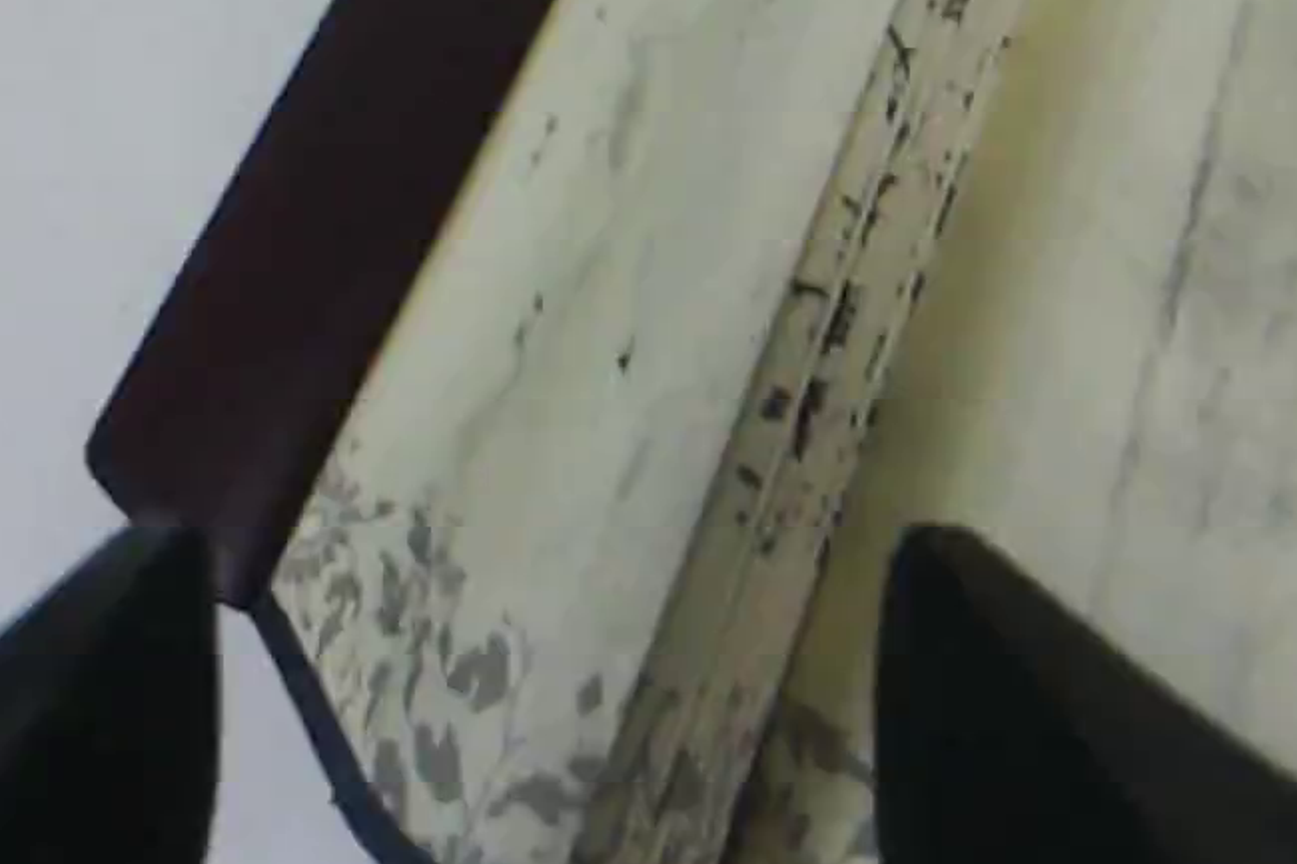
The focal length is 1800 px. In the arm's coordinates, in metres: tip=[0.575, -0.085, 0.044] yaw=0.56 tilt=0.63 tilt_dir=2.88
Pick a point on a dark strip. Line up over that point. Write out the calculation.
Dark strip: at (230, 406)
Spot straight below the gripper: (748, 603)
Offset right in the picture ≈ -0.065 m
Offset up in the picture ≈ 0.017 m
Picture right, in the arm's axes = (cos(yaw), sin(yaw)) = (cos(0.56), sin(0.56)) = (0.847, 0.531)
Picture up, in the arm's axes = (-sin(yaw), cos(yaw)) = (-0.531, 0.847)
Move = offset right · picture right + offset up · picture up = -0.065 · (0.847, 0.531) + 0.017 · (-0.531, 0.847) = (-0.064, -0.020) m
Goal = tip + move = (0.575, -0.085) + (-0.064, -0.020) = (0.511, -0.105) m
Distance to move = √((-0.064)² + (-0.020)²) = 0.067 m
Lined up before the move (within 0.02 m)? 0.067 ≥ 0.02, so no
